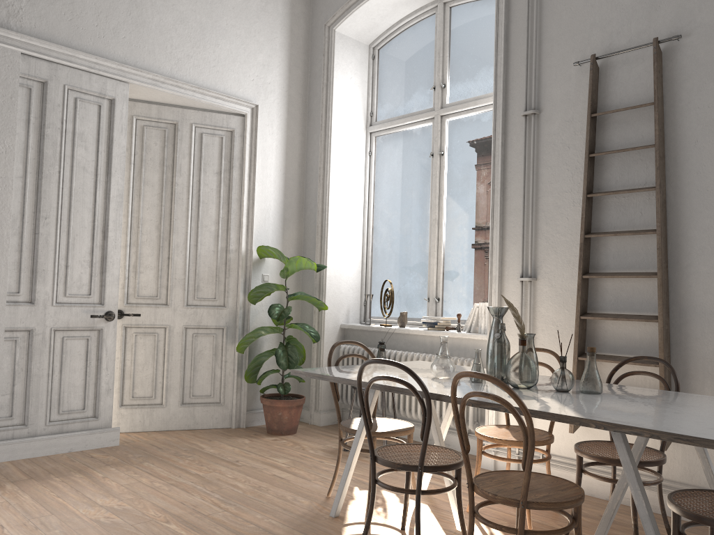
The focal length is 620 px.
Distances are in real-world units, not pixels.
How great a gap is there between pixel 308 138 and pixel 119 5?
2021mm

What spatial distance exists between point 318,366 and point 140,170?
92.5 inches

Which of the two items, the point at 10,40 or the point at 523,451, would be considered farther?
the point at 10,40

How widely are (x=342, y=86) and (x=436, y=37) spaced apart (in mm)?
976

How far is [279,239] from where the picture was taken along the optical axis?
5.86 metres

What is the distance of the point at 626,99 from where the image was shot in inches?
152

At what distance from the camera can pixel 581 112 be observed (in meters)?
4.06

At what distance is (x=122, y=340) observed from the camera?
17.0 ft

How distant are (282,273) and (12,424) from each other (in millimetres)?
2331

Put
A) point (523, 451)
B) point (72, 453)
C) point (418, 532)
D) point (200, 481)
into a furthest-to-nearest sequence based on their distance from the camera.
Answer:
1. point (72, 453)
2. point (200, 481)
3. point (418, 532)
4. point (523, 451)

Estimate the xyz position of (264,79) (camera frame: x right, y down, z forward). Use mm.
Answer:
(-859, -1803, 5749)

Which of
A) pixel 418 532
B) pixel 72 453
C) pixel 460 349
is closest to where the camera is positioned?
pixel 418 532

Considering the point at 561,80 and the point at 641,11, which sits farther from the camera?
the point at 561,80

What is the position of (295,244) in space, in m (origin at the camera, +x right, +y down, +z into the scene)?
(-0.59, -0.27, 5.99)

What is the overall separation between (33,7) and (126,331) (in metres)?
2.53

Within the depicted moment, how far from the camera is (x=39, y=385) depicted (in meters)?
4.38

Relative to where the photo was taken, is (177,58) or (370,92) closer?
(177,58)

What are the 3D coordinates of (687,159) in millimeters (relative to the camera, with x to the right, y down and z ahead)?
(1912, -659, 3581)

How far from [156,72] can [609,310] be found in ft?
12.7

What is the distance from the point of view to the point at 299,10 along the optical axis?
604 cm

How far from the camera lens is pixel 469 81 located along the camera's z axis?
17.6 ft

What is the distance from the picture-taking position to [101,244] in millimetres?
4718

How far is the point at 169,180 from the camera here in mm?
5369
